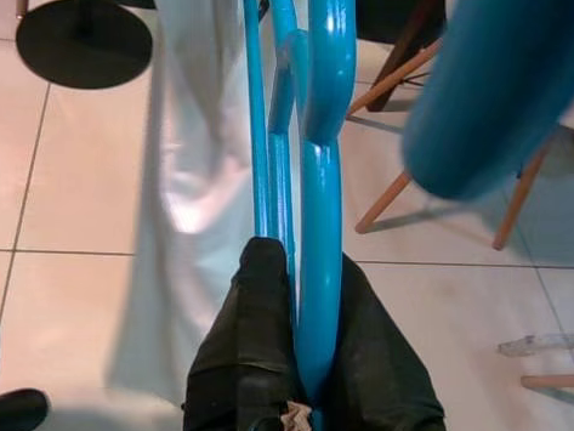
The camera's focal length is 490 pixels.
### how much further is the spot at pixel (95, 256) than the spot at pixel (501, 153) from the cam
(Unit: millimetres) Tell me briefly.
Estimated 805 millimetres.

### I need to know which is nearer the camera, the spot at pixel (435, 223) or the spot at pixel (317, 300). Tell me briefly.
The nearer one is the spot at pixel (317, 300).

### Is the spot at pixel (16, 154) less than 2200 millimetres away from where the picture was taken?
Yep.

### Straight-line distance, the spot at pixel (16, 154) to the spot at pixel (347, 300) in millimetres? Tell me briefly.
Best guess: 1029 millimetres.

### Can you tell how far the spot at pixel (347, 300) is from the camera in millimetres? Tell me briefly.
Roughly 75 millimetres.

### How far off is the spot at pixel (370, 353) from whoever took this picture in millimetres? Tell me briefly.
Roughly 67 millimetres from the viewpoint.

